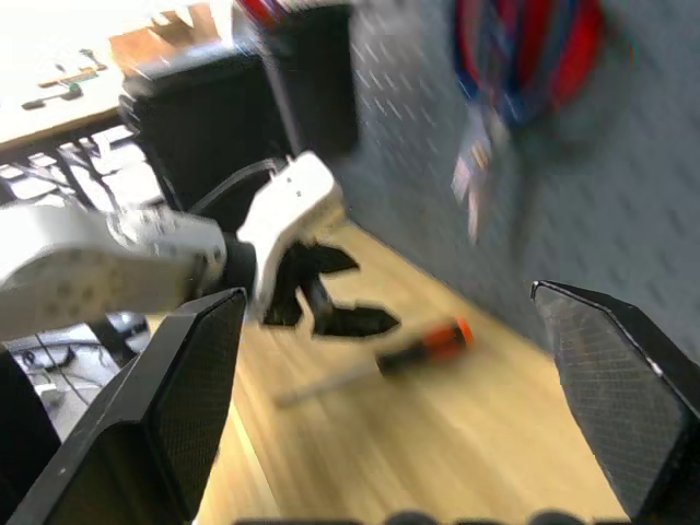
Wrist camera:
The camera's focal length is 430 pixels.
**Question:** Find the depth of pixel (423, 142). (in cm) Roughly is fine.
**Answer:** 40 cm.

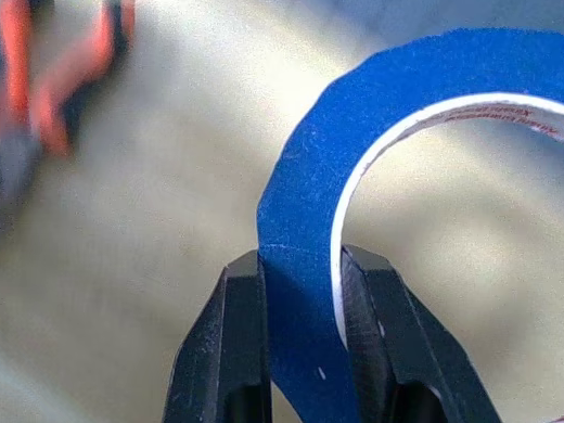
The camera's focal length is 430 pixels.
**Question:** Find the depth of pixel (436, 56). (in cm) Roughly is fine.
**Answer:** 10 cm.

